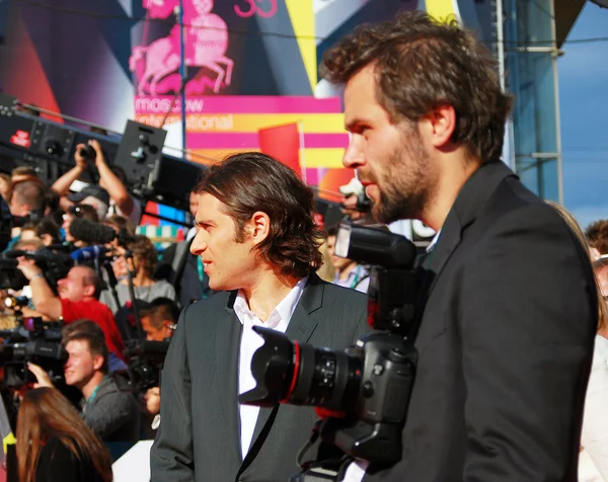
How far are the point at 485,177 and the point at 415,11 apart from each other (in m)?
0.45

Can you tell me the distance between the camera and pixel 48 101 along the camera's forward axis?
1337cm

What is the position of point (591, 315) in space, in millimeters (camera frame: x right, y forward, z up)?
(465, 1520, -121)

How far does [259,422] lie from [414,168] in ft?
3.82

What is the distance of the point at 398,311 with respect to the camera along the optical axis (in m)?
1.64

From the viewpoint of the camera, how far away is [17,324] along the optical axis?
592 centimetres

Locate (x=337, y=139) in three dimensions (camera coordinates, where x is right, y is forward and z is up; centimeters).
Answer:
(48, 1318, 143)

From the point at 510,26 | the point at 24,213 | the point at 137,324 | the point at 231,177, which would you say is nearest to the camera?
the point at 231,177

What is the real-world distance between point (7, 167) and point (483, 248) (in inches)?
355

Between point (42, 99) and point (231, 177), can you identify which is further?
point (42, 99)

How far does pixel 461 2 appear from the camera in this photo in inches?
494

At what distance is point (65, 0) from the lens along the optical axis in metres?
13.8

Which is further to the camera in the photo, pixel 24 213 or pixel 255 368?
pixel 24 213

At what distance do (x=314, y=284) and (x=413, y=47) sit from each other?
1.31 metres

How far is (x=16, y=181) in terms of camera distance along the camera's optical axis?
312 inches

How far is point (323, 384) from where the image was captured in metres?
1.64

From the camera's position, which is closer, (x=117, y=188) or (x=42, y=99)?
(x=117, y=188)

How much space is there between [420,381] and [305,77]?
39.7ft

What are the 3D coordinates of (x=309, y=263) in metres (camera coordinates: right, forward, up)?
(0.02, 2.99, -0.07)

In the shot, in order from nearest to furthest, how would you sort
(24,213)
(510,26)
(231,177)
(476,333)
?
(476,333) → (231,177) → (24,213) → (510,26)

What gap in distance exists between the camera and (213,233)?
2.88m

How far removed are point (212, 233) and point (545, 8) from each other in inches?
445

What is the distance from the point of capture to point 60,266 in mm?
6066
